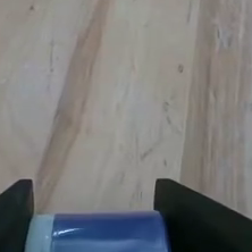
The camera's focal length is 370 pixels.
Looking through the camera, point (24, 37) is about 147 millimeters away.
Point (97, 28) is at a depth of 153 millimeters.
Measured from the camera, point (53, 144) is 128 millimeters away.
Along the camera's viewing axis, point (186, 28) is 158 millimeters out.
